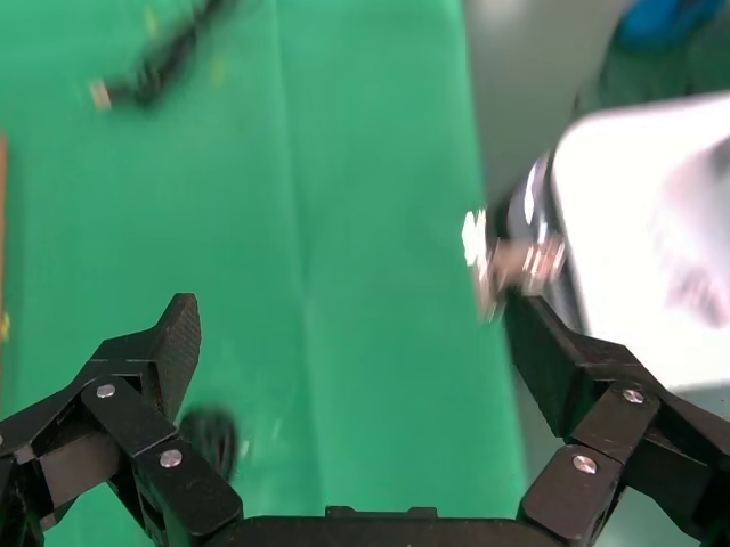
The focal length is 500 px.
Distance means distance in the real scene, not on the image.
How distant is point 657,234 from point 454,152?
0.479ft

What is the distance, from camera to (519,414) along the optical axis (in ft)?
1.121

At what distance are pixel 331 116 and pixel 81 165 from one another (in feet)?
0.611

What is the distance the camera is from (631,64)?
37.8 cm

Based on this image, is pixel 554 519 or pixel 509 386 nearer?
pixel 554 519

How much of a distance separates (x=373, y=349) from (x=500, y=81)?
0.216 metres

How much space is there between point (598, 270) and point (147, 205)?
0.316 m

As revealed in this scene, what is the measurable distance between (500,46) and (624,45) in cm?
9.1

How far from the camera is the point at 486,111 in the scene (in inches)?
14.41

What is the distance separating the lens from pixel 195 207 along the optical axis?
348 mm

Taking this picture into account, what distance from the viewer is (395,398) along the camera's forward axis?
0.341 meters

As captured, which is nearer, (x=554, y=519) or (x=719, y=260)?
(x=554, y=519)

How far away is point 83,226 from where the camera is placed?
0.345 meters

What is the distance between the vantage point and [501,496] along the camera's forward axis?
13.23 inches

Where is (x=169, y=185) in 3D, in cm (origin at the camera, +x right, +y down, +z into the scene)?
(-14.1, -6.4, 34.9)

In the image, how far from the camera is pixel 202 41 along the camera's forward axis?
36.0 centimetres

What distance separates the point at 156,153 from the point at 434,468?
29.6 centimetres

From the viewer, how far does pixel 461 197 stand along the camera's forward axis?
0.353 metres

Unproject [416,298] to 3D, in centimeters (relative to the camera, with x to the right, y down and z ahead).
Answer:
(3.5, 1.7, 34.7)

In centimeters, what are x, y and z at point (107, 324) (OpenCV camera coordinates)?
(-18.3, 3.6, 33.9)
